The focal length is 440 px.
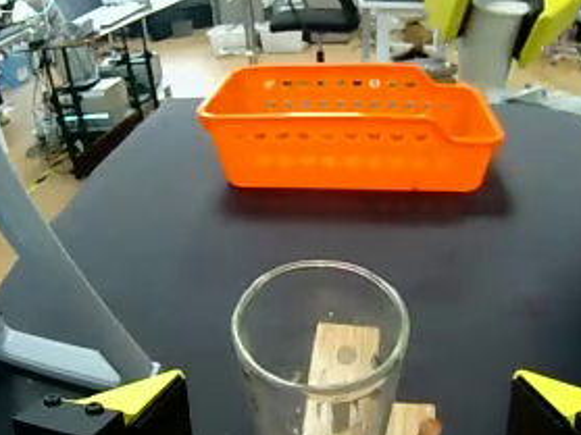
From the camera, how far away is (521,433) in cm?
8.8

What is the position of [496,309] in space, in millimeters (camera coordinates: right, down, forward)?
(154, 70, 303)

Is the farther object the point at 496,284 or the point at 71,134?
the point at 71,134

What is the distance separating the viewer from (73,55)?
8.024 ft

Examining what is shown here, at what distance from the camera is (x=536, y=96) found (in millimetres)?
2142

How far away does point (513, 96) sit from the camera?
84.86 inches

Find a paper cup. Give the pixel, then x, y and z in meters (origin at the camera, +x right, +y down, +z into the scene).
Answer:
(496, 42), at (0.055, -0.048, 0.105)

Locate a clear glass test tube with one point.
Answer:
(319, 392)

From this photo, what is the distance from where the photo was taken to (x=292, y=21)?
2.299m

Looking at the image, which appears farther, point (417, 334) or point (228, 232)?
point (228, 232)

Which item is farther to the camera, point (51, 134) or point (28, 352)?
point (51, 134)

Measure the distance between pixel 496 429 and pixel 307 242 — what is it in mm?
221

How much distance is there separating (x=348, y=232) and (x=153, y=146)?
0.312 meters

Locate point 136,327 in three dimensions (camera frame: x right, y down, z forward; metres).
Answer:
(-0.122, 0.085, 0.324)

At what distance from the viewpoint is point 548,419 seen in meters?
0.074

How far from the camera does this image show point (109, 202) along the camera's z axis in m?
0.467

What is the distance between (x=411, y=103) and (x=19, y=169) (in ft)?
8.380

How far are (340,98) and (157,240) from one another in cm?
27.3

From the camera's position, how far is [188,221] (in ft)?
1.395
